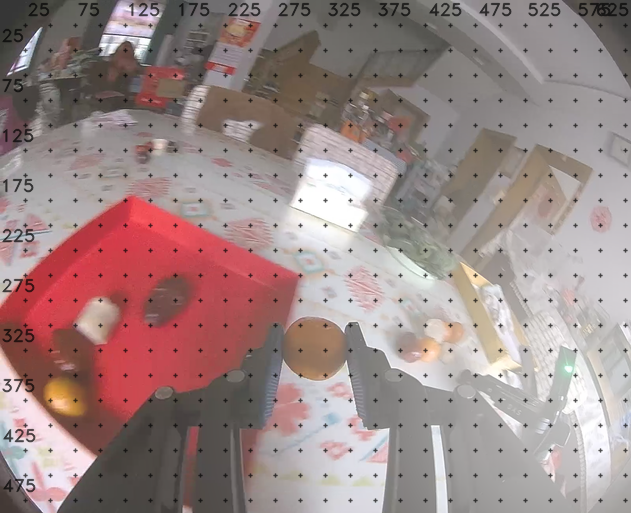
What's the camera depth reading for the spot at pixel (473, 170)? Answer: approx. 9.7 ft
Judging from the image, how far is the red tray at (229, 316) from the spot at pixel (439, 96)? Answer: approx. 16.9 ft
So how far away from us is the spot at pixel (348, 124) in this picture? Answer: approx. 7.3 ft
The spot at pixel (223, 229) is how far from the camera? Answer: approx. 1.0 ft
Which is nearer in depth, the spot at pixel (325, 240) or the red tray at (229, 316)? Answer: the red tray at (229, 316)
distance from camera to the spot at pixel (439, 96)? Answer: approx. 10.9 ft
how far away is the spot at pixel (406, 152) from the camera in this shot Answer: approx. 8.3 ft
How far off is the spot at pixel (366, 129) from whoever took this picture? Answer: approx. 8.3 ft
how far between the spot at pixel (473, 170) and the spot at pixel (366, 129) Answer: approx. 6.1 ft
